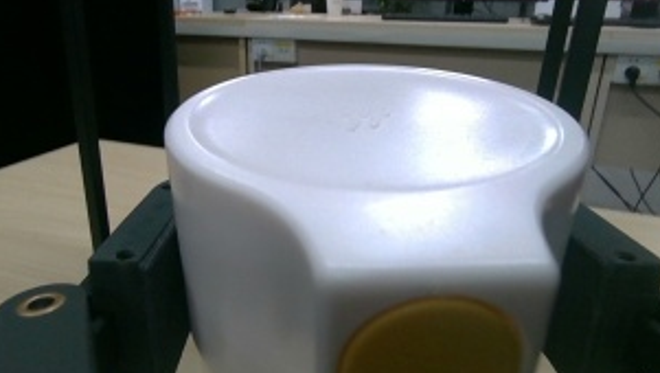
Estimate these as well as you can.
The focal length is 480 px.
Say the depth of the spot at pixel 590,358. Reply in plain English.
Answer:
0.08 m.
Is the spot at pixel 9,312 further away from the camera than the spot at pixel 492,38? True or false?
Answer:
False
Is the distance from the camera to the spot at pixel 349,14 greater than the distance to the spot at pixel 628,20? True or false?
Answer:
True
